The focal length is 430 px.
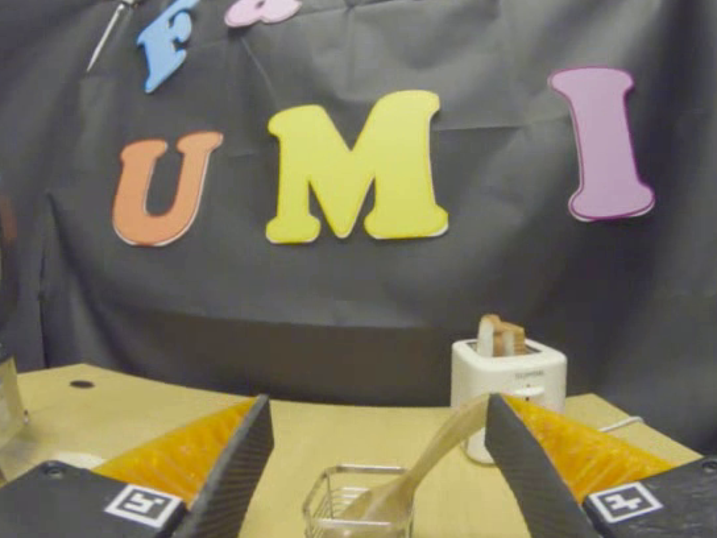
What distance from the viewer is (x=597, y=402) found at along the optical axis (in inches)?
25.84

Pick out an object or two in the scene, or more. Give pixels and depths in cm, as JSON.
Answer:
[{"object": "chopstick holder", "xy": [359, 526], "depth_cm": 27.1}]

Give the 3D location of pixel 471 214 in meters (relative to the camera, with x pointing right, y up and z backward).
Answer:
(0.193, 0.106, -0.720)

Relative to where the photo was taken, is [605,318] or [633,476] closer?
[633,476]

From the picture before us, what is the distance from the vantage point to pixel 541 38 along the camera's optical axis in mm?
671

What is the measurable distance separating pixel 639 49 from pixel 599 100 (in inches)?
6.30

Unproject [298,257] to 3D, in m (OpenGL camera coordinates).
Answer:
(-0.114, 0.025, -0.825)

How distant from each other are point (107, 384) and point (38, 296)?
440 mm

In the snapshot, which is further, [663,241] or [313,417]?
[313,417]

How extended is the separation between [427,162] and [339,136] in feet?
0.62

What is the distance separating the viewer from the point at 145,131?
1001 millimetres

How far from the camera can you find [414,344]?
0.75m

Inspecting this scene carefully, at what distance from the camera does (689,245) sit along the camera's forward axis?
0.58 metres

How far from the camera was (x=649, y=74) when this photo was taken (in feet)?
1.91

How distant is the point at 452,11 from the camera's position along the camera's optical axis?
0.74m

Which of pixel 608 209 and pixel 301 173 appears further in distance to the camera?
pixel 301 173

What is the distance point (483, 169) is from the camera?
0.72m

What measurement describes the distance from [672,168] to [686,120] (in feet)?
0.36
